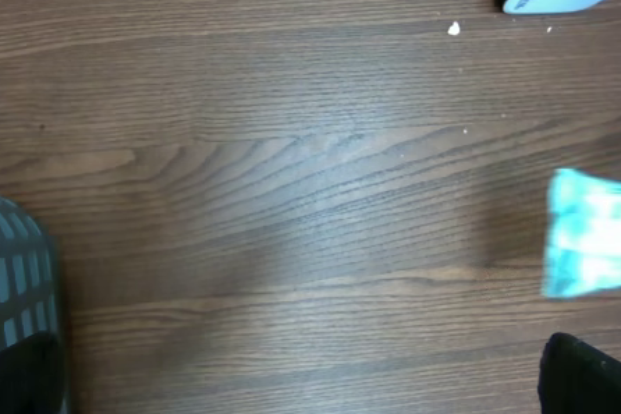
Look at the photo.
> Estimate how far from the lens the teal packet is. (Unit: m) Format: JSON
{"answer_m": 0.302}
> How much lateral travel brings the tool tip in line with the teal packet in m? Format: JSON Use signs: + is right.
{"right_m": 0.217}
